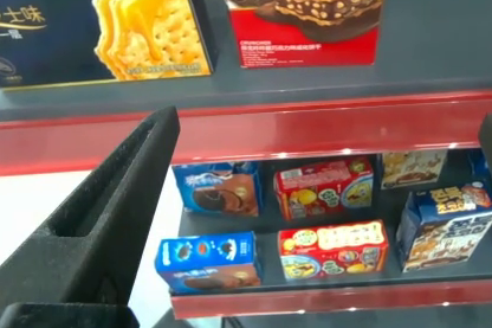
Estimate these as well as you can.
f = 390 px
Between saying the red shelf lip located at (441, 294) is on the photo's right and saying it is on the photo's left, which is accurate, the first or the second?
the first
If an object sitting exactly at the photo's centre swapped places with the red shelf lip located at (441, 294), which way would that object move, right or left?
right
